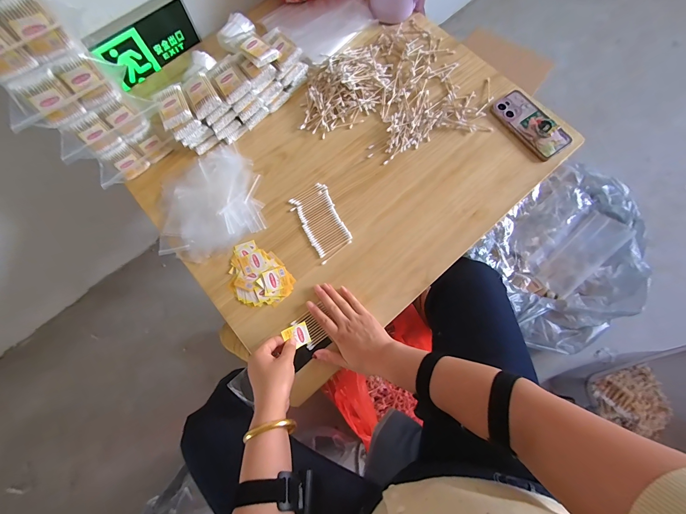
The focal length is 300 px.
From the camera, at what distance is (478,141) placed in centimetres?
63.0

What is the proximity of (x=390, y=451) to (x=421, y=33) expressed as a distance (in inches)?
35.01

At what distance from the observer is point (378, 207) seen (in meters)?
0.586

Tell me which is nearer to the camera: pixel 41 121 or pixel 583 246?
pixel 41 121

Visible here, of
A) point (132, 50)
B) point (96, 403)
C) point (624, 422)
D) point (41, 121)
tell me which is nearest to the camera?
point (41, 121)

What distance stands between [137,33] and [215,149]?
0.966 feet

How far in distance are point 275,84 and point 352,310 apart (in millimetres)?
486

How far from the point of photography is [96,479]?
37.16 inches

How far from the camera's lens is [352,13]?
0.709 metres

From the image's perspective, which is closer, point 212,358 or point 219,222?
point 219,222

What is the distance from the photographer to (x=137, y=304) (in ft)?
3.456

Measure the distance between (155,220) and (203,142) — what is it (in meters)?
0.187

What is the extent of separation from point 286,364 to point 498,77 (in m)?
0.750

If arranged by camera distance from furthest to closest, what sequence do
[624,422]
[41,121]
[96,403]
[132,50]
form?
[96,403] → [624,422] → [132,50] → [41,121]

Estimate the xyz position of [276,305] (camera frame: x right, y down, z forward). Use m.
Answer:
(-0.121, 0.089, 0.555)

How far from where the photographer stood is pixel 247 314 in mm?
556

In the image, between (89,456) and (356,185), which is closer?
(356,185)

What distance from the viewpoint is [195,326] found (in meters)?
1.069

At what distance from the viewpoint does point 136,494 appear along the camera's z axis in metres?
0.951

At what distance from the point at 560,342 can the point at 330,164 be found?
0.868m

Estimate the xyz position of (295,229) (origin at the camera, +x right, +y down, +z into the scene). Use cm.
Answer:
(-9.3, -5.4, 59.2)

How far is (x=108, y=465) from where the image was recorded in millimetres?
961

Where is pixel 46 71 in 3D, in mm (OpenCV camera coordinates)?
(-424, -265, 435)
